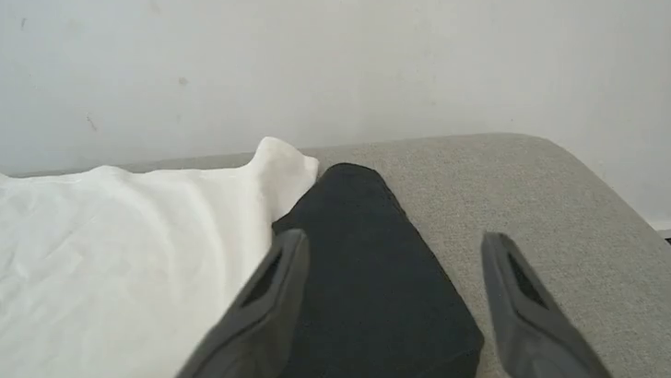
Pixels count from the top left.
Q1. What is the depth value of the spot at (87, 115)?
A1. 60.8 centimetres

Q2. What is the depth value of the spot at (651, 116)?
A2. 63.5 centimetres

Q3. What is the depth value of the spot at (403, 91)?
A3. 60.3 centimetres

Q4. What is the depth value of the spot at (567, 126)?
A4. 64.2 centimetres

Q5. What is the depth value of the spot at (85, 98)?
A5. 59.5 centimetres

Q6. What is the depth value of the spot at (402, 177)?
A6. 43.2 centimetres

